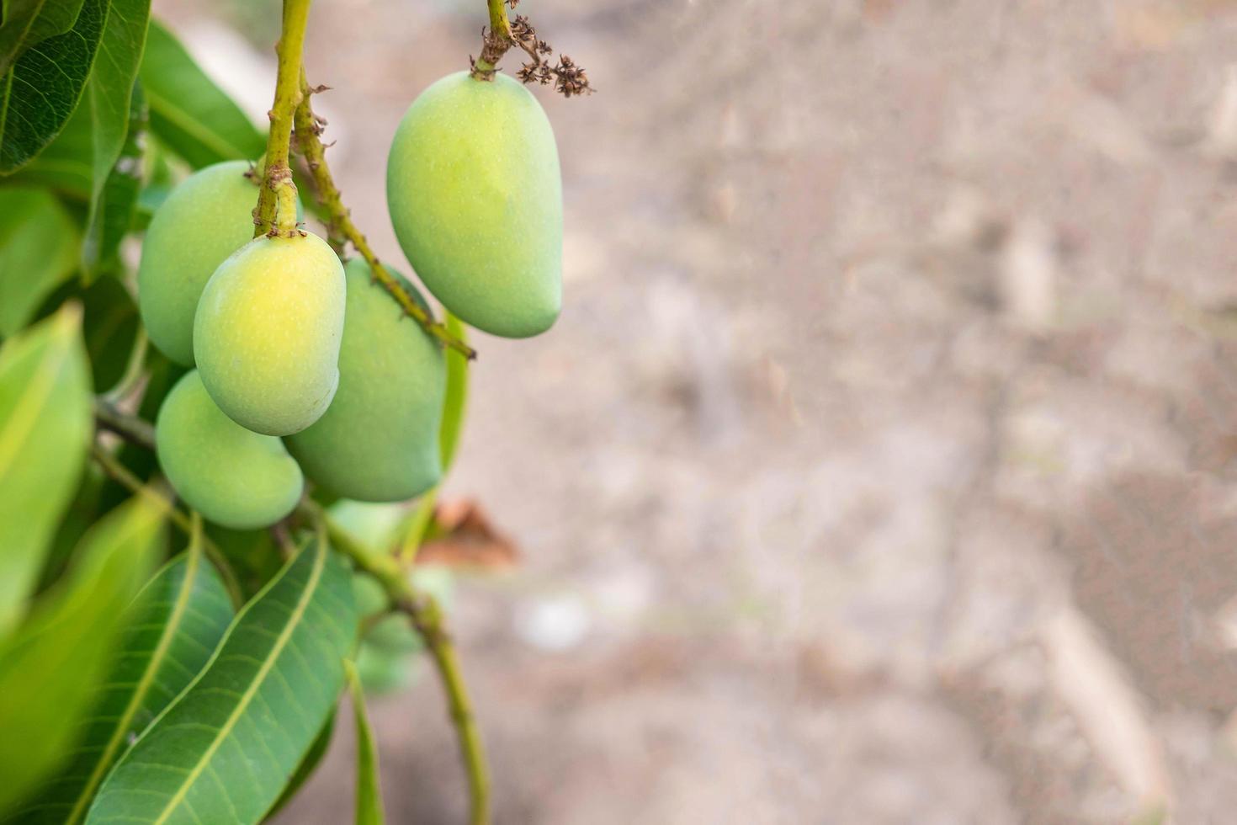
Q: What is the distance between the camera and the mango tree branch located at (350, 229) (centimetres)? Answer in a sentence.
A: Its depth is about 54.2 centimetres.
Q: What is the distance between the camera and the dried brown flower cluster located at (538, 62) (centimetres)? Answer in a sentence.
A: Its depth is about 52.2 centimetres.
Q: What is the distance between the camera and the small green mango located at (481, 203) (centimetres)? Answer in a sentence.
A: Its depth is about 53.0 centimetres.
